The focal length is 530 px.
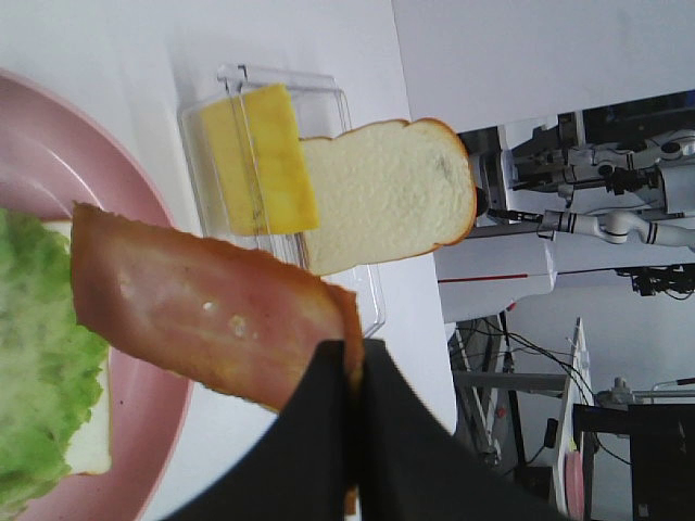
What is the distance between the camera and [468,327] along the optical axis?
3.150 m

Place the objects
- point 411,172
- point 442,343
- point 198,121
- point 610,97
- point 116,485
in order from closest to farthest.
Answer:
point 116,485 → point 198,121 → point 411,172 → point 610,97 → point 442,343

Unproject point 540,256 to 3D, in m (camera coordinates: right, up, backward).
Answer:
(0.582, -0.060, -1.608)

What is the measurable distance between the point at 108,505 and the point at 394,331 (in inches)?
14.57

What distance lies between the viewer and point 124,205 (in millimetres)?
252

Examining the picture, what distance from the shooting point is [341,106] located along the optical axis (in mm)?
409

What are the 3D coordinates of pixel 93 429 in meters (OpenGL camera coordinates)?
(-0.104, -0.080, -0.224)

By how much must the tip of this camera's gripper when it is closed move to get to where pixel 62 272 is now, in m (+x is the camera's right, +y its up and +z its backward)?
(-0.111, 0.017, -0.091)

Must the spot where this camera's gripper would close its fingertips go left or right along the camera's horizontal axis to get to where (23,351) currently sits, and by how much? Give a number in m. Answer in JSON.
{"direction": "left", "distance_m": 0.117}

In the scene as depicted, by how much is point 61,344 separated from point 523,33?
584 millimetres

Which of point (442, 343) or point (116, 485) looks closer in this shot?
point (116, 485)

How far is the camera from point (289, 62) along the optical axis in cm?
43.8

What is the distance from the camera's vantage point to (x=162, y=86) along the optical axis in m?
0.313

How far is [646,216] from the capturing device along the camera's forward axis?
1565mm

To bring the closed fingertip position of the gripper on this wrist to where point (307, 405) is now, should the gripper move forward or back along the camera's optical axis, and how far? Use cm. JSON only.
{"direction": "back", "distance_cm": 3.2}

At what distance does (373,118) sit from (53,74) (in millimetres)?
365

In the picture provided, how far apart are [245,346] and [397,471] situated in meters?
0.074

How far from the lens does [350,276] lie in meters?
0.460

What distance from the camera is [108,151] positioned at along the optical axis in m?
0.238

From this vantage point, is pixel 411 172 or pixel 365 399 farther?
pixel 411 172

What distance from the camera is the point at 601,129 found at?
6.210 feet

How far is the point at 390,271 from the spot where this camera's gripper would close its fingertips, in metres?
0.455

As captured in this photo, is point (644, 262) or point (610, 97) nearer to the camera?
point (610, 97)

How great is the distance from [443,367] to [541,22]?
430mm

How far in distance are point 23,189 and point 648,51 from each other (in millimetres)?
610

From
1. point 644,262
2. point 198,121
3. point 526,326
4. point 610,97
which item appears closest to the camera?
point 198,121

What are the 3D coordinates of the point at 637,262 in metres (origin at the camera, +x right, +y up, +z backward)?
(0.882, -0.077, -1.630)
